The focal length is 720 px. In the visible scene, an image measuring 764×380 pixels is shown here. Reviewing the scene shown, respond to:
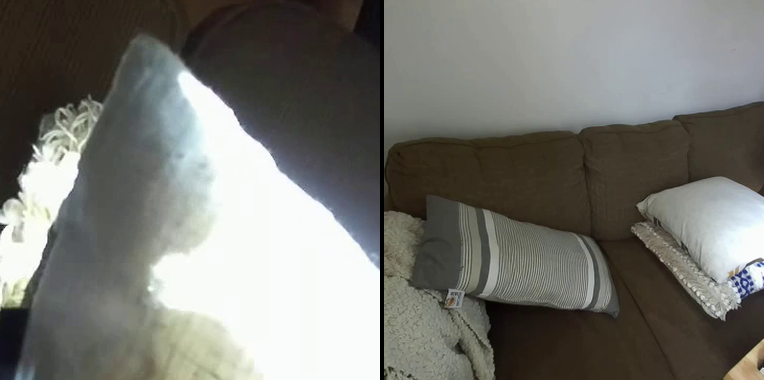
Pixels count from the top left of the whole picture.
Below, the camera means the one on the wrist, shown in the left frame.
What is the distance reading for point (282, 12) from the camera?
510 mm

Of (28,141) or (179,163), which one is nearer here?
(179,163)

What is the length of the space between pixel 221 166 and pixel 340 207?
12.19 inches

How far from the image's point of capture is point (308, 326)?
191 millimetres

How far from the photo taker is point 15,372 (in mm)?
123

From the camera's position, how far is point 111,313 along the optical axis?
0.189m

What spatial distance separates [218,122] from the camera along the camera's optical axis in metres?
0.191

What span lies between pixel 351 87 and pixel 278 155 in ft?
0.229

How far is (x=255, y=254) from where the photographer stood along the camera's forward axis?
190mm

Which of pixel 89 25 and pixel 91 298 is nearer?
pixel 91 298

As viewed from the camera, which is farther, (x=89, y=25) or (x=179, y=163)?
(x=89, y=25)

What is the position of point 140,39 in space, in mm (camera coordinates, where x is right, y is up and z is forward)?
(-14, 40, 196)

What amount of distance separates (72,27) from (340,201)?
203mm

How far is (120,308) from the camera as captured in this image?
0.188 meters

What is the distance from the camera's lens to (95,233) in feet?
0.639

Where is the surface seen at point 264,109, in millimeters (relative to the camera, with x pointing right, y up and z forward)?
(46, 51, 481)

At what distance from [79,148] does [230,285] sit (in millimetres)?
199
